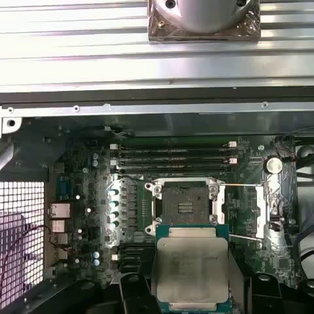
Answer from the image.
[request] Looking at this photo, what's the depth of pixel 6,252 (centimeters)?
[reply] around 24.3 cm
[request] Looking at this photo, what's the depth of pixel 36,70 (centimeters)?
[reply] around 38.8 cm
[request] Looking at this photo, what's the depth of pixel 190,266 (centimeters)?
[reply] around 15.3 cm
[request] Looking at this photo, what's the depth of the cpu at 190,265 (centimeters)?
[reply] around 15.3 cm
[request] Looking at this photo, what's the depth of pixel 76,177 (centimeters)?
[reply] around 34.5 cm
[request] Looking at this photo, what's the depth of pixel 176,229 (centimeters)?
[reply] around 16.0 cm
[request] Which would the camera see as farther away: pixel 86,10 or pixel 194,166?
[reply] pixel 86,10
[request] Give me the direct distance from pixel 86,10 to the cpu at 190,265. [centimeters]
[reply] around 38.7 cm
